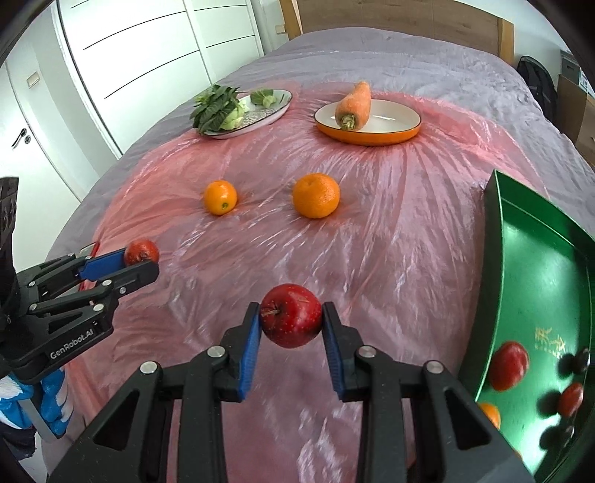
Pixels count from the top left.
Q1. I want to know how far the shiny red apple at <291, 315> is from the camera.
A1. 99 mm.

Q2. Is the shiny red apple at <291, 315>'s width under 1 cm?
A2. No.

